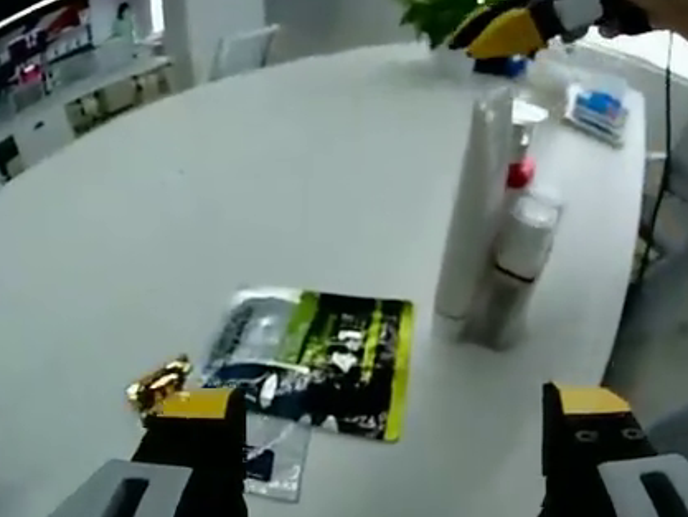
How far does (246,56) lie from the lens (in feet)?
3.681

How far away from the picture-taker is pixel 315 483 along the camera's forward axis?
18.3cm

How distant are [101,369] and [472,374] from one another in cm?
30.8

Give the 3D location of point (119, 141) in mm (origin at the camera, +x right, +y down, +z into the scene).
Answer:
(-529, -258, 656)

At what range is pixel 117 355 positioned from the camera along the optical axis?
0.254m

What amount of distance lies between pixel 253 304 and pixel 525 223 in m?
0.224

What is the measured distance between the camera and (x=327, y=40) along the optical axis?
251.9cm

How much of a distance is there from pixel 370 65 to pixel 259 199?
81.5 cm

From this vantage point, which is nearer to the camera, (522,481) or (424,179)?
(522,481)

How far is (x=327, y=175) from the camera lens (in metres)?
0.453

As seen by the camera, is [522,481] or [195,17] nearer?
[522,481]

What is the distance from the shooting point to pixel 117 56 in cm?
193.1

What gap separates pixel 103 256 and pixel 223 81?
2.711 feet

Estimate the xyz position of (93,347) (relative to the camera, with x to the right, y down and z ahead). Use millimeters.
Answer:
(-237, 86, 258)

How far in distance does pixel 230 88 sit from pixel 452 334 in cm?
92.2

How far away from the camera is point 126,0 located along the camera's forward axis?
3.291 m

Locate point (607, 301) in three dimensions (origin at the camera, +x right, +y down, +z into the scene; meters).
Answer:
(0.249, 0.045, 0.263)

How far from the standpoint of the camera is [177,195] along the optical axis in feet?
1.449

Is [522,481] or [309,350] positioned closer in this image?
[522,481]

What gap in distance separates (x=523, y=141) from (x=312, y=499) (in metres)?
0.258

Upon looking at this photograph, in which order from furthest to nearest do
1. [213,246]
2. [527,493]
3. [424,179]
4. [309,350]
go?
[424,179], [213,246], [309,350], [527,493]

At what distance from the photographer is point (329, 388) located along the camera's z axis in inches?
9.13

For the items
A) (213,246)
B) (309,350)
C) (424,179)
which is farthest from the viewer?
(424,179)
